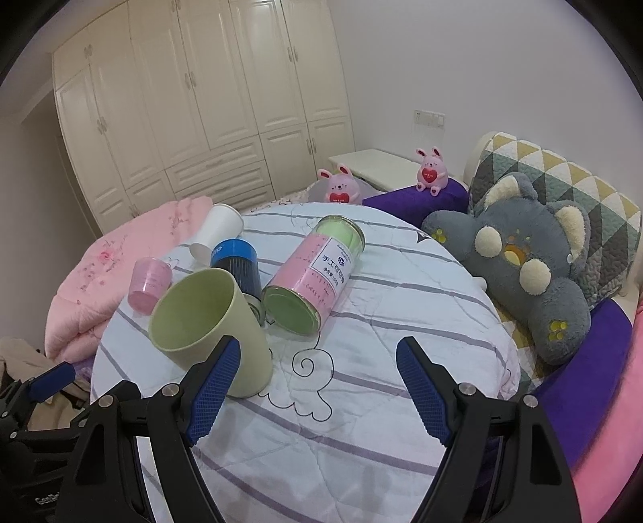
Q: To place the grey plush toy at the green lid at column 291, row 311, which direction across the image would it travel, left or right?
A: left
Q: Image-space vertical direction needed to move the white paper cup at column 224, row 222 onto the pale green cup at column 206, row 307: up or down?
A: down
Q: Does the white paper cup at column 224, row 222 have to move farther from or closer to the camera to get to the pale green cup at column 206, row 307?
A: closer
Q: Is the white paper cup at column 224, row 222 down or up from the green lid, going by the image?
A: up
